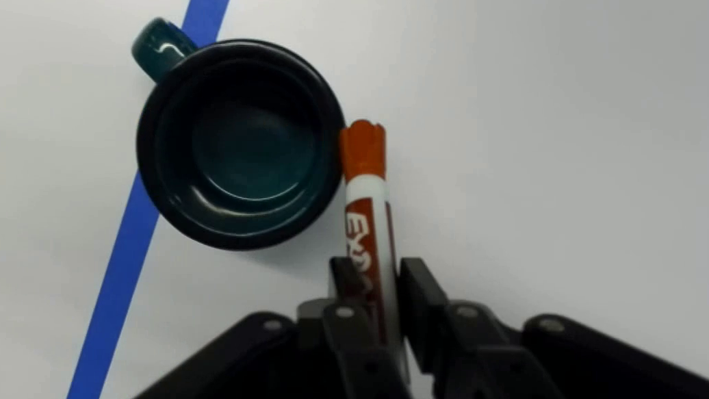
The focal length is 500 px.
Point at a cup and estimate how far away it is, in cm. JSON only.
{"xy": [241, 118], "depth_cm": 25.7}
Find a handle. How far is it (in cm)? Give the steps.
Position in the image: (162, 46)
Endpoints: (141, 67), (179, 29)
Size in pixels = sqrt((179 - 141)^2 + (67 - 29)^2) = 54 px
Real size: about 3.0 cm
Distance from the camera = focal length * real size / size in pixels = 500 * 3.0 / 54 = 27.8 cm
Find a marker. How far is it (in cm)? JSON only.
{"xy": [369, 243], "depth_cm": 17.6}
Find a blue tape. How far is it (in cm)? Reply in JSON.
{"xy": [102, 337], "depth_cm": 36.8}
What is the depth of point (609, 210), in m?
0.337
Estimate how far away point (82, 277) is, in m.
0.359
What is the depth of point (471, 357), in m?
0.101
